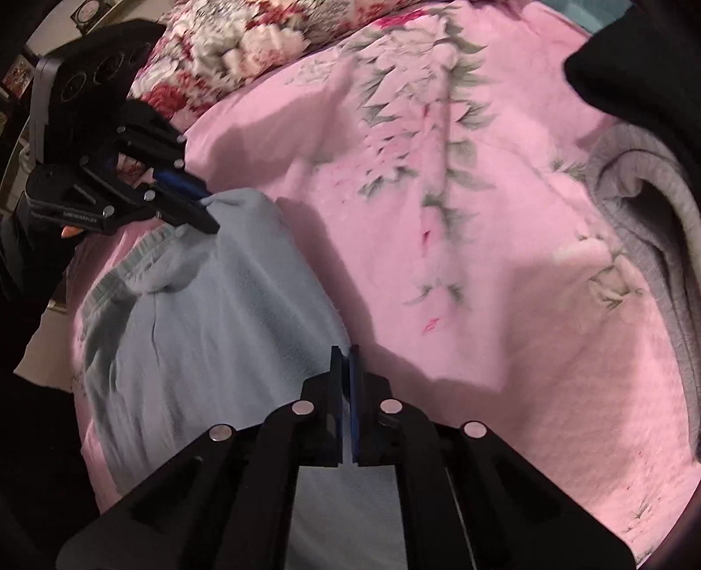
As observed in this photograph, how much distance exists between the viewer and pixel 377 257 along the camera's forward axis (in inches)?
5.86

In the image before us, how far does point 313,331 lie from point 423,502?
0.099 metres

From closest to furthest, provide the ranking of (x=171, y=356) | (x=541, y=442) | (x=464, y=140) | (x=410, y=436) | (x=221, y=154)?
(x=410, y=436), (x=541, y=442), (x=464, y=140), (x=171, y=356), (x=221, y=154)

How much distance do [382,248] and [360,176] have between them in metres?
0.056

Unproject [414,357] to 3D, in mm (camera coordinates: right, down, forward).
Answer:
(34, 35, 129)

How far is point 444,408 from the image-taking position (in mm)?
117

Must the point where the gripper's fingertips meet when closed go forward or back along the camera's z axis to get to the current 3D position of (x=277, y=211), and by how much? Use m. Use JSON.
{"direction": "forward", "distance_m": 0.028}

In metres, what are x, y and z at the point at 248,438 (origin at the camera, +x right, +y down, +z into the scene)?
(-0.030, 0.046, 0.068)

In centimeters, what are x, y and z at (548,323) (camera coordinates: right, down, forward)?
(10.0, 1.8, 10.7)

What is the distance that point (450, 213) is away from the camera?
0.137 metres

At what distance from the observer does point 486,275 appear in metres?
0.124

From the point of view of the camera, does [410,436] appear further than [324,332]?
No

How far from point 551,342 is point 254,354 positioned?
159 mm

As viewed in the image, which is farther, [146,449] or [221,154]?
[221,154]

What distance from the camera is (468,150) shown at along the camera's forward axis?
14.1 centimetres

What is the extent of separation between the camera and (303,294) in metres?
0.137

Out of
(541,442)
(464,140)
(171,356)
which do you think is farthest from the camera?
(171,356)

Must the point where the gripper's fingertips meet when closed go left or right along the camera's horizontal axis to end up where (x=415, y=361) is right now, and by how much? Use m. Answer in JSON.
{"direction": "right", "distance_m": 0.033}

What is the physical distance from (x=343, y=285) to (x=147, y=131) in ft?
0.577

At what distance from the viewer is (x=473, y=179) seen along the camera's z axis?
0.136 metres

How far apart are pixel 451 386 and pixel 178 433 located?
192mm

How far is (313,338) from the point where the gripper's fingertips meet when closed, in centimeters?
2.2

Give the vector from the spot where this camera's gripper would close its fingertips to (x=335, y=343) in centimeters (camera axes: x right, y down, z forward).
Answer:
(-0.7, -1.0, -0.4)

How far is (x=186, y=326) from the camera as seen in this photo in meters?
0.178

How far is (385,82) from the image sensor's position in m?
0.180

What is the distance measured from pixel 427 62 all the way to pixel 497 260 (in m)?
0.189

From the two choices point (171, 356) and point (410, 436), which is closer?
point (410, 436)
